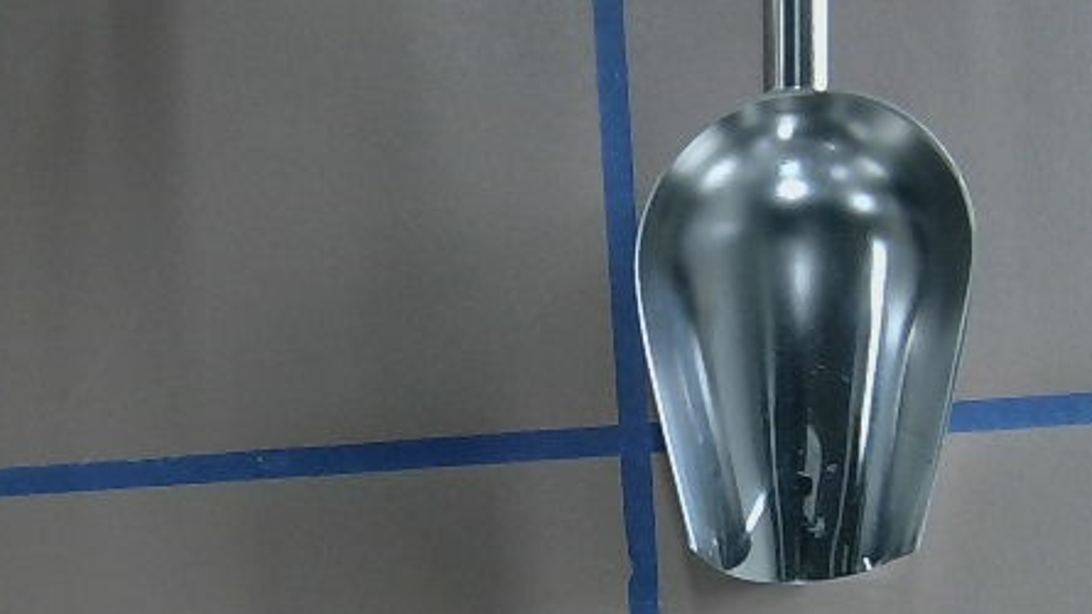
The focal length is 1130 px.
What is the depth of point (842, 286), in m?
0.333
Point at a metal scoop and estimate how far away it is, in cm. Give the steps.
Pixel: (806, 232)
Edge pixels: (641, 229), (970, 229)
Size in the image = 970 - 641 = 329 px
True size ≈ 9.3 cm
Depth = focal length × true size / size in the image = 1130 × 9.3 / 329 = 31.9 cm
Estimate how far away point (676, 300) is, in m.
0.339
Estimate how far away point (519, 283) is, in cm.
38.0
